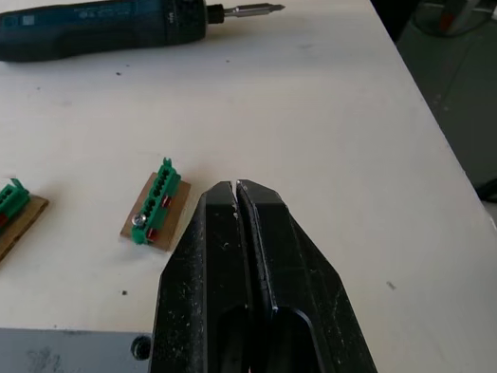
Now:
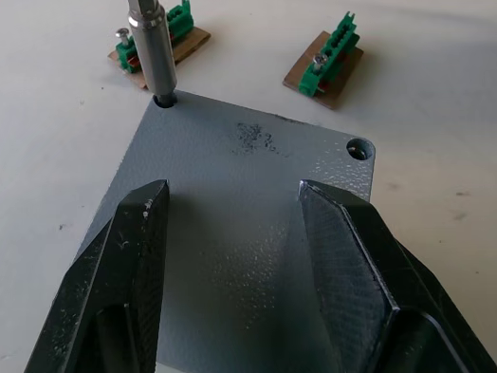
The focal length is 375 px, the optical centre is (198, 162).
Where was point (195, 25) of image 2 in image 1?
[33, 193]
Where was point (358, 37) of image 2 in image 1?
[179, 176]
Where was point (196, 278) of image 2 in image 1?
out of view
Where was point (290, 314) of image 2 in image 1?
out of view
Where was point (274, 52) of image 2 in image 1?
[110, 204]
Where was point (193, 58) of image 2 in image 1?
[33, 229]
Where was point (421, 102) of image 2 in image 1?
hidden
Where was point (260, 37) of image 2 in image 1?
[96, 191]
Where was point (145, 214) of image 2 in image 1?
on the gripper
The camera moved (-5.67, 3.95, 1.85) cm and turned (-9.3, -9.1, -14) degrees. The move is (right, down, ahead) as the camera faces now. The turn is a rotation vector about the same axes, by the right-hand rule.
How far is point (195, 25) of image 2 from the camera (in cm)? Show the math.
Same point in image 1: (33, 193)
Lens distortion: small
Corrected for the turn = (33, 193) rotated by (9.3, 9.1, 14) degrees = (103, 100)
Disparity in x = 103 - 195 = -92 px
Pixels from centre = 103 - 198 = -95 px
Depth = (focal length * move right - pixels from centre * move ahead) / disparity = (375 * (-5.67) - (-95) * 1.85) / (-92) = (-2126.25 - (-175.75)) / (-92) = -1950.5 / (-92) = 21.2 cm
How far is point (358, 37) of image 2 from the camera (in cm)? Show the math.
Same point in image 1: (179, 176)
Lens distortion: small
Corrected for the turn = (179, 176) rotated by (9.3, 9.1, 14) degrees = (243, 118)
Disparity in x = 243 - 358 = -115 px
Pixels from centre = 243 - 198 = 45 px
Depth = (focal length * move right - pixels from centre * move ahead) / disparity = (375 * (-5.67) - 45 * 1.85) / (-115) = (-2126.25 - 83.25) / (-115) = -2209.5 / (-115) = 19.2 cm
